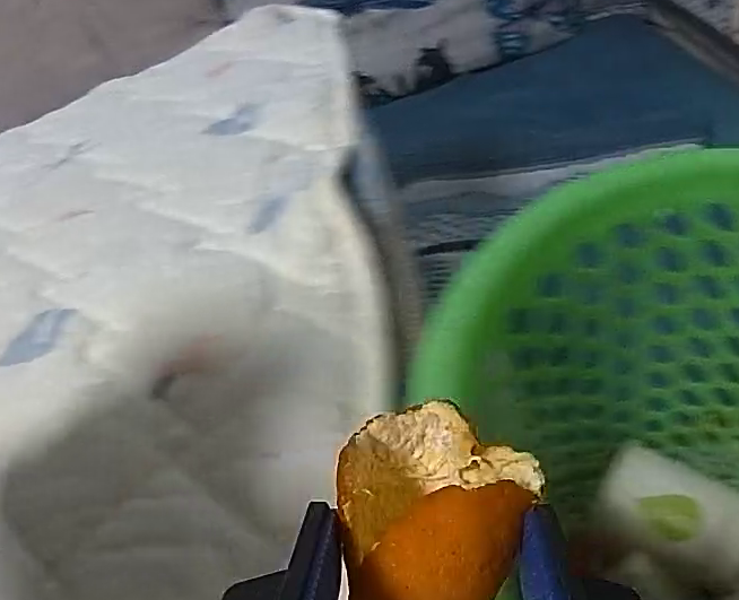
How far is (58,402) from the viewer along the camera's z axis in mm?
272

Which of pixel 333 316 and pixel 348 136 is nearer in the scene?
pixel 333 316

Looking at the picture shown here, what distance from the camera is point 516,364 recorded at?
262 mm

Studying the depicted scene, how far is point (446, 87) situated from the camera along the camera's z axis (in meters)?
1.10

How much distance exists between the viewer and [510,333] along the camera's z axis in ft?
0.83

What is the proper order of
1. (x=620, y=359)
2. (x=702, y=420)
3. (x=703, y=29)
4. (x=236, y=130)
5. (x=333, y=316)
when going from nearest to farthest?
(x=333, y=316) < (x=620, y=359) < (x=702, y=420) < (x=236, y=130) < (x=703, y=29)

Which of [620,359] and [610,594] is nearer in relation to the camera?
[610,594]

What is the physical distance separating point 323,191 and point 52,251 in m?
0.17

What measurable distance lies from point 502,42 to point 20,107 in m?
0.84

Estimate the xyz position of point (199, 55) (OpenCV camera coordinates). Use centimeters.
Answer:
(-14.4, -20.5, 54.9)

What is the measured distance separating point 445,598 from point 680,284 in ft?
0.80

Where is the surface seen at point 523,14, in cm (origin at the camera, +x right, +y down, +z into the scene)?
(25.4, -49.2, 110.1)

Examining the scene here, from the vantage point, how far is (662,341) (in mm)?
326

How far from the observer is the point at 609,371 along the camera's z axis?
0.33 m

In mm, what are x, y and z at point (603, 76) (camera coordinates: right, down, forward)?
(362, -358, 1016)

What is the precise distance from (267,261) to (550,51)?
97.5 centimetres

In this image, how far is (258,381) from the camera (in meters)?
0.25

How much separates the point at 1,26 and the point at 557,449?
46.58 inches

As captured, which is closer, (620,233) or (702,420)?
(620,233)

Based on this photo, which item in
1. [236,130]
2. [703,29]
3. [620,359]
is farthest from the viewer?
[703,29]

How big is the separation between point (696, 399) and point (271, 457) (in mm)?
250

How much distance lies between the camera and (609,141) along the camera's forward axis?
86.1cm

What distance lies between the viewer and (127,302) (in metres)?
0.31
